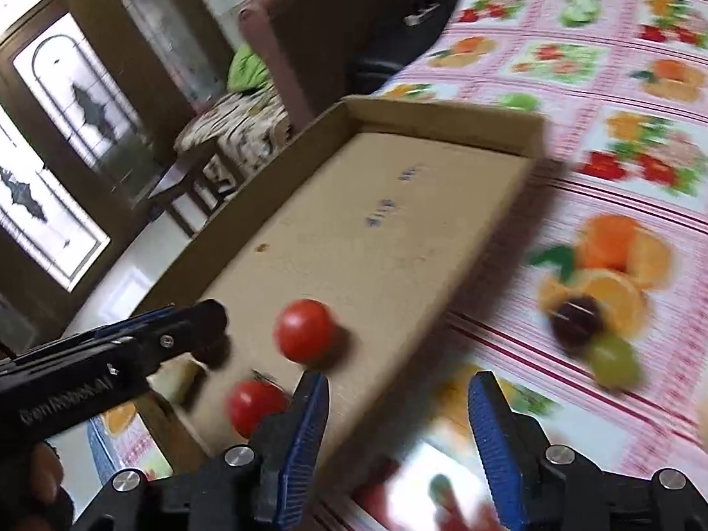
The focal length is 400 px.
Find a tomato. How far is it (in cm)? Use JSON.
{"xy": [304, 328], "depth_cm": 20.1}
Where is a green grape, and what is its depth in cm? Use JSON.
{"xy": [614, 365], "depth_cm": 15.0}
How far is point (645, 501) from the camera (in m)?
0.061
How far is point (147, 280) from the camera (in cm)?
212.8
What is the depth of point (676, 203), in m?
0.200
